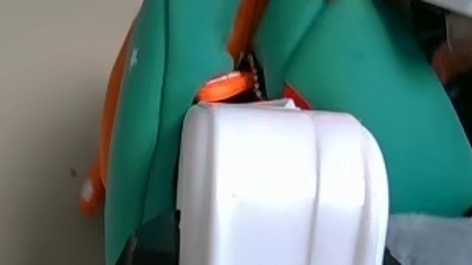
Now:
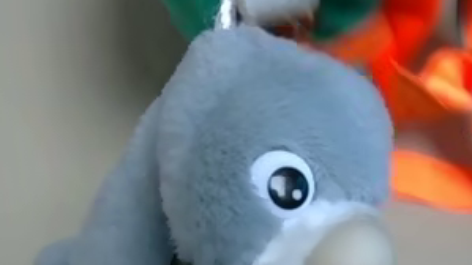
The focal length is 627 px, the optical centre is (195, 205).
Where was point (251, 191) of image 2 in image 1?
out of view
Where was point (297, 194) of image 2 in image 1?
out of view
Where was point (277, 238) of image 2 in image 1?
out of view
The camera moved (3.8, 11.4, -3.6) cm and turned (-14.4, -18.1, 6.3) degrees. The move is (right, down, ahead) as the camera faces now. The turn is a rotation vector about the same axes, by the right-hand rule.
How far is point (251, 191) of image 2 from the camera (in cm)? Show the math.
Same point in image 1: out of view, so can't triangulate
Depth ≈ 9.9 cm
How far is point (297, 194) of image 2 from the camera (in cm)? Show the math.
Same point in image 1: out of view, so can't triangulate
Depth ≈ 9.9 cm
